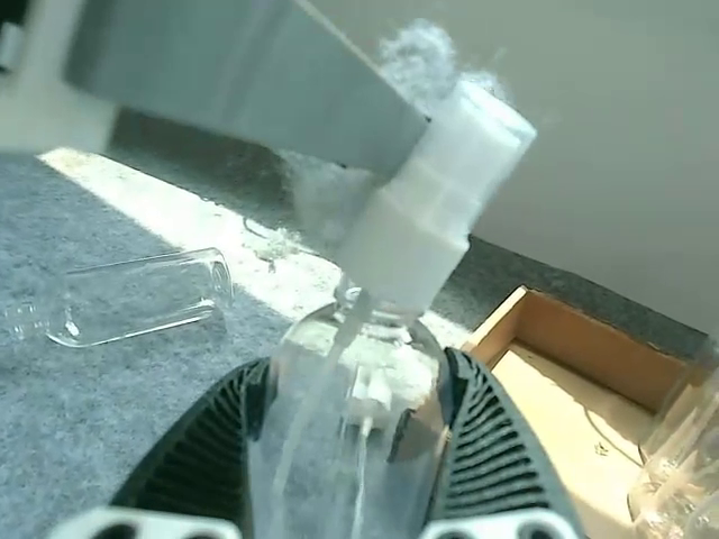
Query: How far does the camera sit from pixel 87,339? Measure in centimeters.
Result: Roughly 28 cm.
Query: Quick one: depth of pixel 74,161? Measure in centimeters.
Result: Roughly 47 cm.
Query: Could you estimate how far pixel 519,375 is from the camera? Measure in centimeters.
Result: Roughly 32 cm.
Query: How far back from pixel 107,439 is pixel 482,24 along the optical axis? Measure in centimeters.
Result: Roughly 17 cm.
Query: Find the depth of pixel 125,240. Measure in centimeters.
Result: Roughly 37 cm.
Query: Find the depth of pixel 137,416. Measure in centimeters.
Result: Roughly 25 cm.
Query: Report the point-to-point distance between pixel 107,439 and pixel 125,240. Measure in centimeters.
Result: Roughly 18 cm.
